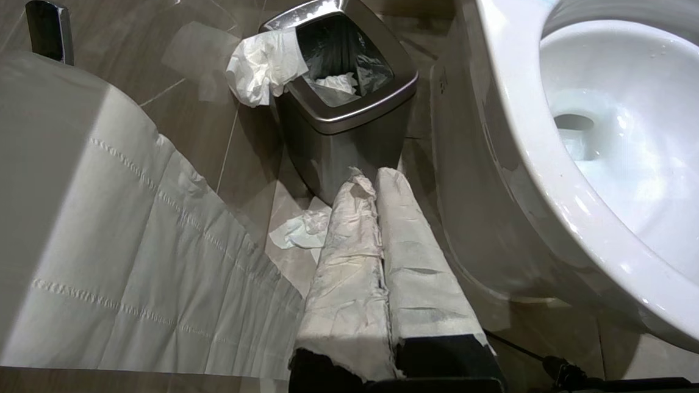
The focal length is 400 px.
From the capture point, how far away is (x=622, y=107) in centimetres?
57.9

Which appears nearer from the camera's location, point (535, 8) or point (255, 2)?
point (535, 8)

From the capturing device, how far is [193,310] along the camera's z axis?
22.4 centimetres

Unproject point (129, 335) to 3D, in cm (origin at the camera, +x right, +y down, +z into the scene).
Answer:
(-9.4, 6.0, 16.4)

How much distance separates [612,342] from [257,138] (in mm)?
700

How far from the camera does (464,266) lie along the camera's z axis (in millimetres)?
730

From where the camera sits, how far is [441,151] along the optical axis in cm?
78.5

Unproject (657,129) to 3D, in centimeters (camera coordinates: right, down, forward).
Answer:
(41.8, -9.1, 54.8)

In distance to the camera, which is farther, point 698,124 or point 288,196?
point 288,196

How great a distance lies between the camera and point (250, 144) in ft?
2.070

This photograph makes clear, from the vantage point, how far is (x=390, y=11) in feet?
3.359

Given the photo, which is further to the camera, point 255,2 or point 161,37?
point 255,2

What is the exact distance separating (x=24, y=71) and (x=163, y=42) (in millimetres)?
236

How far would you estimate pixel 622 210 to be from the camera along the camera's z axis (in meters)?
0.512

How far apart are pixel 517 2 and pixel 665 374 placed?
651 millimetres

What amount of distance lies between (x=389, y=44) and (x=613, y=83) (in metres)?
0.323

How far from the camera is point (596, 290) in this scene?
349 mm
